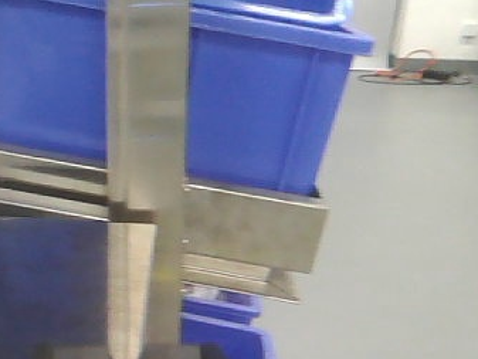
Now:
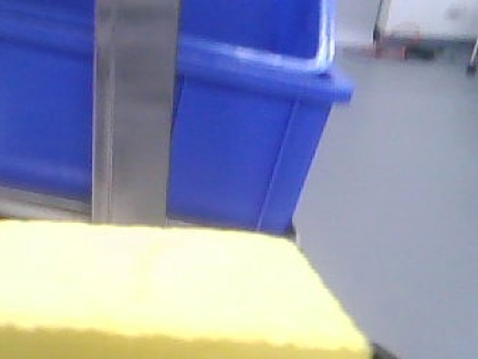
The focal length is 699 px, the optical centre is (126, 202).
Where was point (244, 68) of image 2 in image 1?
[261, 20]
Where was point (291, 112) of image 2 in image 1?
[310, 66]
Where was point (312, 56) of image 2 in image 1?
[329, 11]
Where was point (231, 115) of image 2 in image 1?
[249, 70]
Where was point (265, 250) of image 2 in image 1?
moved
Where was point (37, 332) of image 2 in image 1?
moved
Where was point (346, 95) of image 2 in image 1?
[367, 46]
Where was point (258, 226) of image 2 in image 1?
[281, 186]
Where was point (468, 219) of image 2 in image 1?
out of view
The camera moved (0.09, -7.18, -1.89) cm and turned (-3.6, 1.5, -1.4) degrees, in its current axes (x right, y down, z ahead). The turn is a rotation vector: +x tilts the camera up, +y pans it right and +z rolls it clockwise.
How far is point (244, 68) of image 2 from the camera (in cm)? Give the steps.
Match in image 1: (261, 20)
Lens distortion: small
With the camera's turn undone = (261, 20) rotated by (3.6, -1.5, 1.4) degrees = (249, -24)
Disparity in y = -24 - 68 = -92 px
Pixels from centre = -24 - 202 = -226 px
Depth = (focal length × move down - pixels from centre × move ahead) / disparity = (699 × (-7.18) - (-226) × (-1.89)) / (-92) = (-5018.82 - 427.14) / (-92) = -5445.96 / (-92) = 59.2 cm
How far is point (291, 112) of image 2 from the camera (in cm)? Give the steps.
Match in image 1: (310, 66)
Lens distortion: small
With the camera's turn undone = (310, 66) rotated by (3.6, -1.5, 1.4) degrees = (297, 25)
Disparity in y = 25 - 112 = -87 px
Pixels from centre = 25 - 202 = -177 px
Depth = (focal length × move down - pixels from centre × move ahead) / disparity = (699 × (-7.18) - (-177) × (-1.89)) / (-87) = (-5018.82 - 334.53) / (-87) = -5353.35 / (-87) = 61.5 cm
